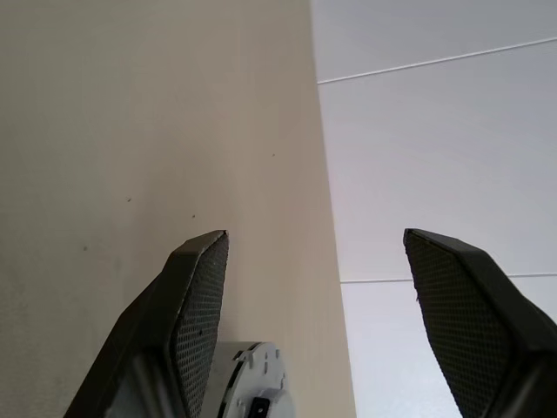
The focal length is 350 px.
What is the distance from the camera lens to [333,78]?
24.07 inches

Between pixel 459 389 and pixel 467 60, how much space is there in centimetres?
61.8

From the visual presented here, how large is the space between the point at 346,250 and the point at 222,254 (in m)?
0.60

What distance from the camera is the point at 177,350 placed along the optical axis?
6.1 cm

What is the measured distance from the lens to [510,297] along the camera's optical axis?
0.07 meters

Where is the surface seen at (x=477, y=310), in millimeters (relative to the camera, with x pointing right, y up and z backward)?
(38, -19, -67)

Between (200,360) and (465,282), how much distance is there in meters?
0.06

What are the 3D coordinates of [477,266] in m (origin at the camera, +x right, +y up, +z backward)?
(0.041, -0.012, -0.072)

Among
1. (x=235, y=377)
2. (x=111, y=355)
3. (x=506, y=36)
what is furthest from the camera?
(x=506, y=36)

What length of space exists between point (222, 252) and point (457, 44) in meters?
0.62

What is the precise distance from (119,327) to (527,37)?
27.23 inches

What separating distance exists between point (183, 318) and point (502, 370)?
0.191 ft

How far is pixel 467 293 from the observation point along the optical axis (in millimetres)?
69

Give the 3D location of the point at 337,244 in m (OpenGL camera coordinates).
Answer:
(0.107, -0.064, -0.677)

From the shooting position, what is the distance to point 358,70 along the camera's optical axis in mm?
600

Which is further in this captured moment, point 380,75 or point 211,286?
point 380,75

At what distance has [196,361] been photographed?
0.07m

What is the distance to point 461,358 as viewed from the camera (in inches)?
2.83

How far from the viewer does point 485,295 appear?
65mm

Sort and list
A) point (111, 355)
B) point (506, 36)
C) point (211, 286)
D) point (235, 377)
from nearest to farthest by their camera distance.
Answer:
point (111, 355) < point (211, 286) < point (235, 377) < point (506, 36)

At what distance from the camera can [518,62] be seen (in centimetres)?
54.0

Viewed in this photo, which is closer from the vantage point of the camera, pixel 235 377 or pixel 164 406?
pixel 164 406

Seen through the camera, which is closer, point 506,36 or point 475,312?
point 475,312
